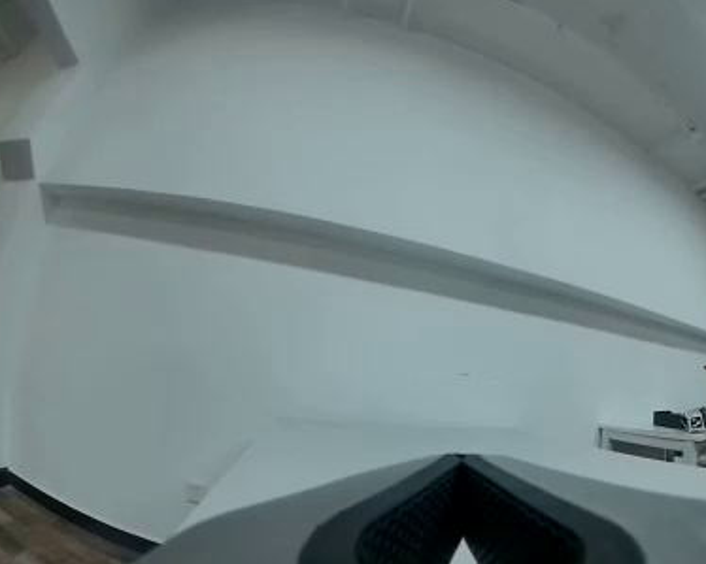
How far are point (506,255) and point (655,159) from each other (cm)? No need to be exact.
209 cm.
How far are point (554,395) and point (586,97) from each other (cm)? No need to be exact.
205 cm.
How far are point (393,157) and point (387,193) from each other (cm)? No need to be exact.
19 cm.
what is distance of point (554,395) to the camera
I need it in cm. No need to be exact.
102 cm.
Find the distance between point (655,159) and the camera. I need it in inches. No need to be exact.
56 in.
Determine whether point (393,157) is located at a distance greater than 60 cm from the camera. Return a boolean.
True
